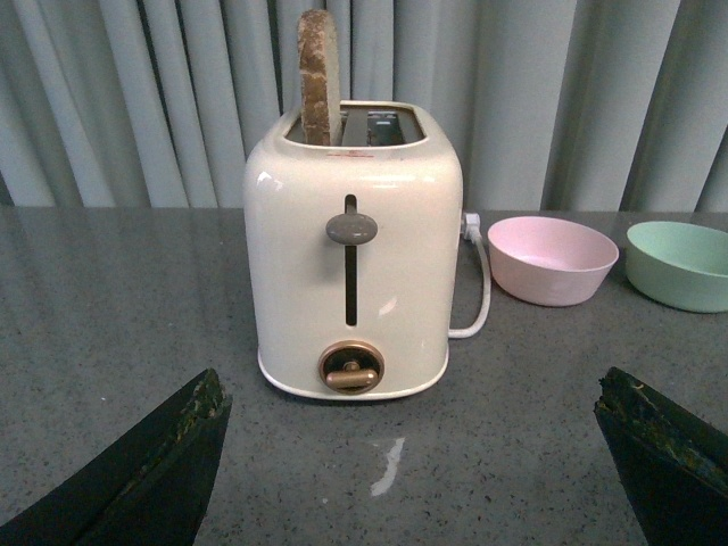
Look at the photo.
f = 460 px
<question>How should the TCP move, along its own three axes, to reach the bread slice? Round it. Say it as you would aloud.</question>
<answer>Two inches to the left / two inches up / nine inches forward.</answer>
<question>Please check if the fingers are aligned to the toaster within 2 inches. Yes or no?</question>
<answer>Yes.</answer>
